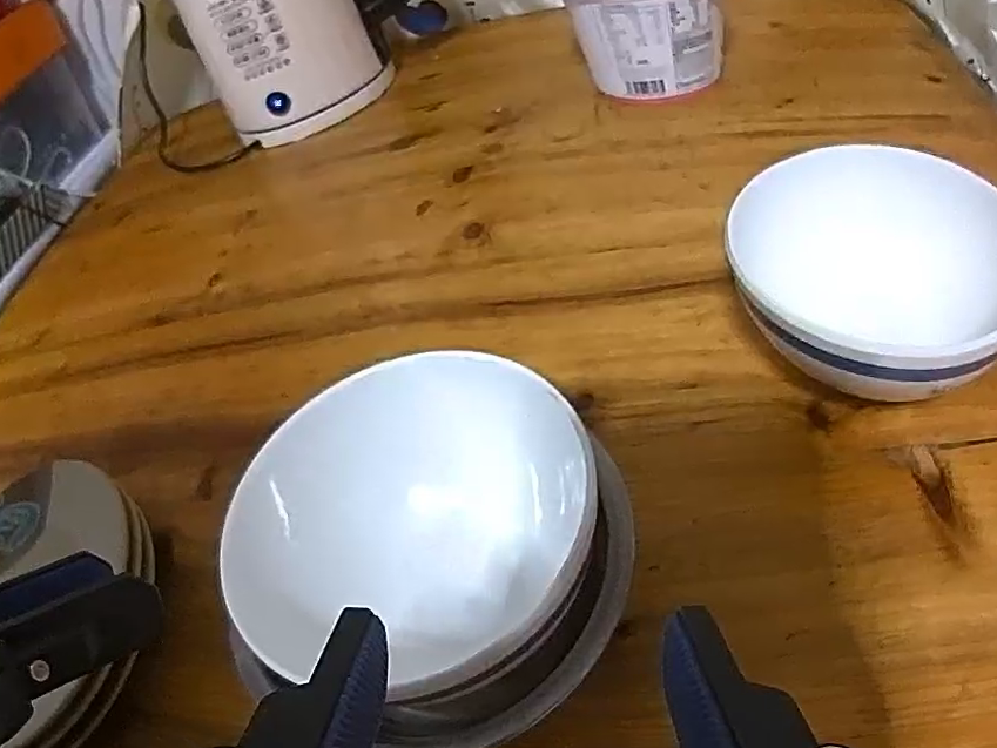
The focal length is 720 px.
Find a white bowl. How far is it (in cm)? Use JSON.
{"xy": [432, 491], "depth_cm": 22.5}
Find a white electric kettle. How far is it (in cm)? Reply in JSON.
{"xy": [282, 25], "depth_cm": 44.9}
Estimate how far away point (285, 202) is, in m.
0.455
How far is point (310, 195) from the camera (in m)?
0.451
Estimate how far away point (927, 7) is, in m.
0.447
